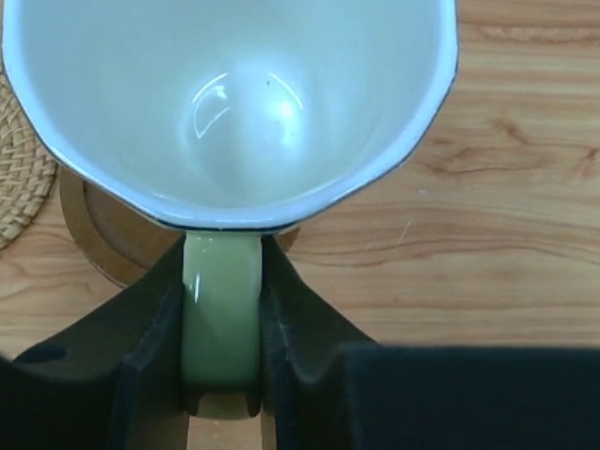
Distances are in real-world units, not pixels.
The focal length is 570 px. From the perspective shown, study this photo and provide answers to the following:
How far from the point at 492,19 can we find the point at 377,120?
223 mm

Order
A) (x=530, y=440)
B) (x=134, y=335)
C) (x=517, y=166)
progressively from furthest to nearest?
(x=517, y=166) > (x=134, y=335) > (x=530, y=440)

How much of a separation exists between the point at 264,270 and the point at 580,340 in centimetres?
19.2

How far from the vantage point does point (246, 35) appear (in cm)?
13.9

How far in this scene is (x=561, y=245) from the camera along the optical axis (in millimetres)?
268

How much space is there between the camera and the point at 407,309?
0.819 feet

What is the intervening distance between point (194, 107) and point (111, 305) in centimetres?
6.5

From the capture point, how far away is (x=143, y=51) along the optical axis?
0.428 feet

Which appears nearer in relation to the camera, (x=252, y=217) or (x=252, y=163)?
(x=252, y=217)

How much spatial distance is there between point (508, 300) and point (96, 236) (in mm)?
179

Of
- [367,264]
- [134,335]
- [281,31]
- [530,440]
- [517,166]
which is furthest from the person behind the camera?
[517,166]

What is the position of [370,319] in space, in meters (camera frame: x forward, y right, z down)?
(0.246, 0.029, 0.039)

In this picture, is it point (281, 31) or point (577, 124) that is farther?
point (577, 124)

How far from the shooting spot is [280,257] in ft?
0.410

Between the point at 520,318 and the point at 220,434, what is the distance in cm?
13.5

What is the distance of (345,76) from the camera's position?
13.0cm

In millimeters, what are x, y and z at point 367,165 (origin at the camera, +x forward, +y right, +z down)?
(96, 11, -10)

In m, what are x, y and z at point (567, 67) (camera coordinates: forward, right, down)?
(0.298, 0.138, -0.082)

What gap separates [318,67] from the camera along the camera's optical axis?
135 mm

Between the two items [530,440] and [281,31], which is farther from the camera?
[281,31]

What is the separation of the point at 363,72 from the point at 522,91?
19.5cm

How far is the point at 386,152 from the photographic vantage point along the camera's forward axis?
96mm

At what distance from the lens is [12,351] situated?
0.735 ft
